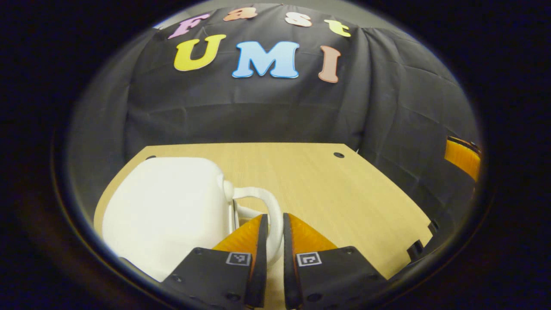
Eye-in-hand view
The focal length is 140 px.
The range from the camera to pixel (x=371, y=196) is 383 millimeters.
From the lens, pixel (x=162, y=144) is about 824 millimeters away.
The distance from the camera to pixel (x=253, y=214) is 223 millimeters.
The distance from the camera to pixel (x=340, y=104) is 786 millimeters.
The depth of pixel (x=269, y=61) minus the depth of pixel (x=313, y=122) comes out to -219 millimeters.
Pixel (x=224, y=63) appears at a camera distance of 592 millimeters.
